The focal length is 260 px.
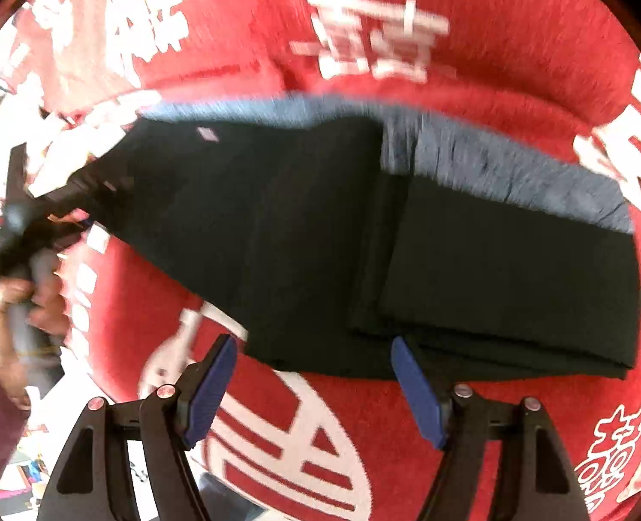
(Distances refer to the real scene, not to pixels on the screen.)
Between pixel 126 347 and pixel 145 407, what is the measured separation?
0.750 ft

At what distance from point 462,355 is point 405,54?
29.3cm

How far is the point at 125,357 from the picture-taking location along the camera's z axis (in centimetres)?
21.6

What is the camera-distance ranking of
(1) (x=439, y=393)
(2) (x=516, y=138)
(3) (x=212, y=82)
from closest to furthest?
1. (1) (x=439, y=393)
2. (2) (x=516, y=138)
3. (3) (x=212, y=82)

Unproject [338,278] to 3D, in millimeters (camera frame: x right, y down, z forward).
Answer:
(11, 12, 166)

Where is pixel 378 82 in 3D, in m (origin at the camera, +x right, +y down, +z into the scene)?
(0.064, -0.195, 0.237)

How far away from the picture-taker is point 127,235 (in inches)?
8.32

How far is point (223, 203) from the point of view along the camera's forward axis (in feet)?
0.685

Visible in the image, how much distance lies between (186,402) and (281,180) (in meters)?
0.169

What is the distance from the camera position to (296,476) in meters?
0.153

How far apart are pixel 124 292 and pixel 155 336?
0.063 metres

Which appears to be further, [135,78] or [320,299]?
[135,78]

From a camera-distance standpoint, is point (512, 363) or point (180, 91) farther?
point (180, 91)

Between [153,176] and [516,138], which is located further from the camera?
[153,176]

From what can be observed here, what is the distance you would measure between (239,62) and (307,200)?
0.251 meters

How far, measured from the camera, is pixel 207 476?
177 millimetres

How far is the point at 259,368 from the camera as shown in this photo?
18.0cm

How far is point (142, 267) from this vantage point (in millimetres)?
227

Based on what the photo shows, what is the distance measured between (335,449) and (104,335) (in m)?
0.277

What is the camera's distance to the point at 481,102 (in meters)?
0.178

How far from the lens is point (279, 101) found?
212 millimetres

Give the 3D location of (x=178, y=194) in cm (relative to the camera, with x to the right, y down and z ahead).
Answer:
(-13.2, -6.2, 21.6)

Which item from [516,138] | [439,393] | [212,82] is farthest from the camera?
[212,82]
